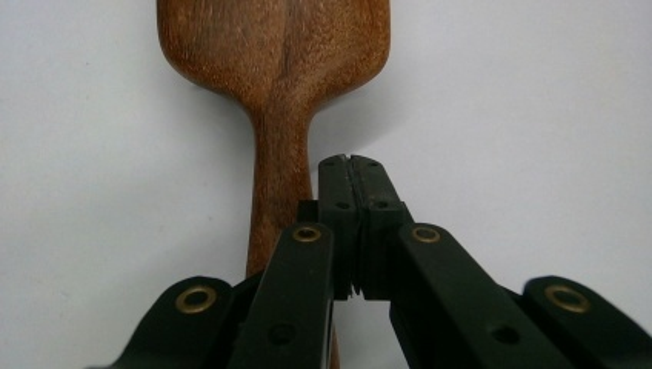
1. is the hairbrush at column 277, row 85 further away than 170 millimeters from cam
No.
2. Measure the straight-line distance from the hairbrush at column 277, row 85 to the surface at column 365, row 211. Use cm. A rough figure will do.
~5 centimeters.
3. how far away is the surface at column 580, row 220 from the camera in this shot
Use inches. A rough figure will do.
~6 inches.
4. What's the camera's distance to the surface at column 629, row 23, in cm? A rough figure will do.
~18 centimeters.
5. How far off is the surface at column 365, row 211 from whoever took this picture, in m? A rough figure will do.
~0.08 meters.
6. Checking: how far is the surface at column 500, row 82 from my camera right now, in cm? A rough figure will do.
~16 centimeters.
